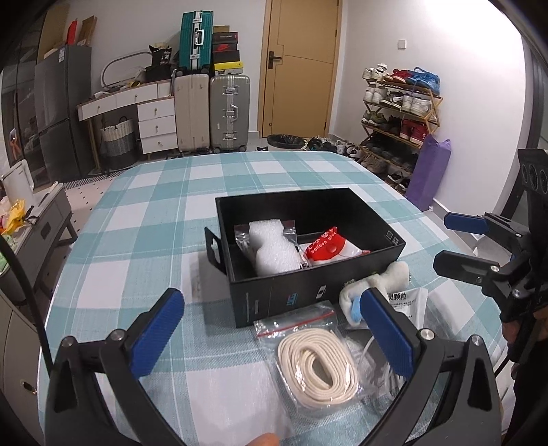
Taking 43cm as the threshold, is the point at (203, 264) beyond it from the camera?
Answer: no
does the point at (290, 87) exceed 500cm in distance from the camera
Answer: no
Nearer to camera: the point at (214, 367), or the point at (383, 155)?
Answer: the point at (214, 367)
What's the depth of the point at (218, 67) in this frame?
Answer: 139cm
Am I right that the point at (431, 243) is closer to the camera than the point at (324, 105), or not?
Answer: yes
